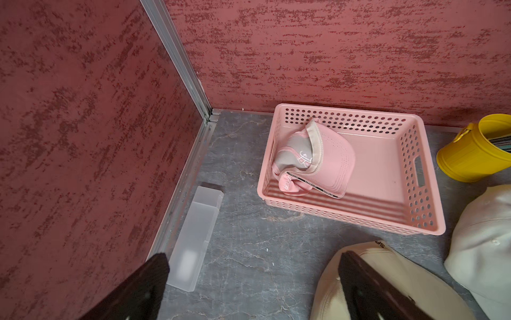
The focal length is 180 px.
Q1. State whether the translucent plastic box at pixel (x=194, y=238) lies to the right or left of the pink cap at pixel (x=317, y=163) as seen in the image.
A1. left

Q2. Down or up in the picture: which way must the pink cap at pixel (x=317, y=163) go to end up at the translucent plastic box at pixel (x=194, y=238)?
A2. down

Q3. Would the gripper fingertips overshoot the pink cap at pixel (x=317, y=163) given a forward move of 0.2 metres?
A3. Nope.

